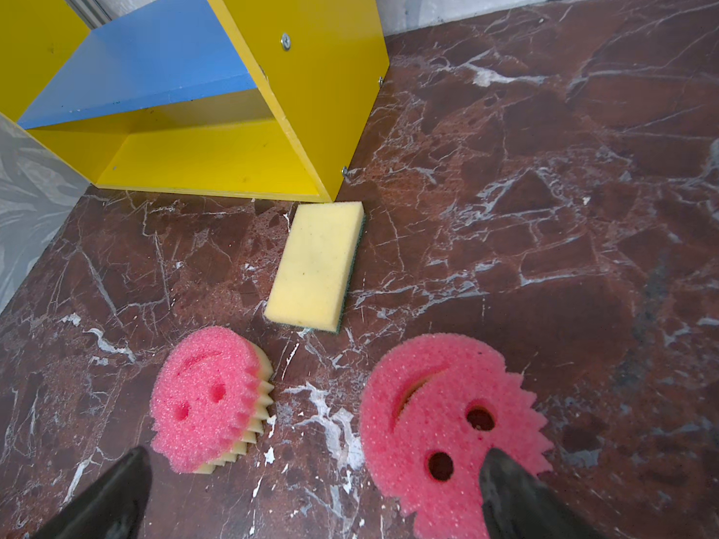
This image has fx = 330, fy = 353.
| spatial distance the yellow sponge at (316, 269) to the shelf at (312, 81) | 15.2 cm. |
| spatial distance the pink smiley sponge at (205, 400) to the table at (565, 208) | 30.8 cm. |
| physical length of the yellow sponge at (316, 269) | 11.5 cm. |
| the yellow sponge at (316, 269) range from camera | 29.3 cm. |
